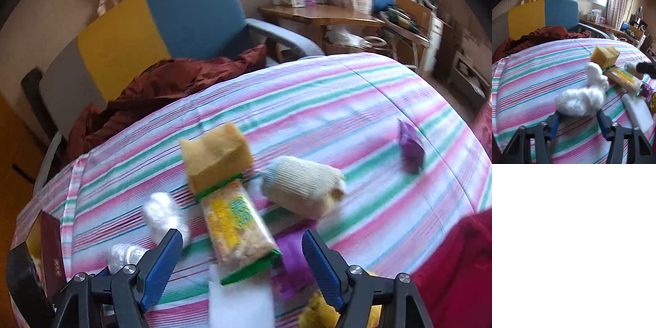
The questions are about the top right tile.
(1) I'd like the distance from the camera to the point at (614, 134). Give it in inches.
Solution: 2.1 in.
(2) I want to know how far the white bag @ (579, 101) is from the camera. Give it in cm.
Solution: 9.8 cm.
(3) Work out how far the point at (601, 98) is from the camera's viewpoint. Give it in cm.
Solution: 10.2 cm.
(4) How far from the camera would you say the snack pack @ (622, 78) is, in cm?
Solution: 14.9 cm.
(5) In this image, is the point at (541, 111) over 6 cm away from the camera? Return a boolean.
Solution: True
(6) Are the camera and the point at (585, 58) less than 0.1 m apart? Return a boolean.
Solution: False
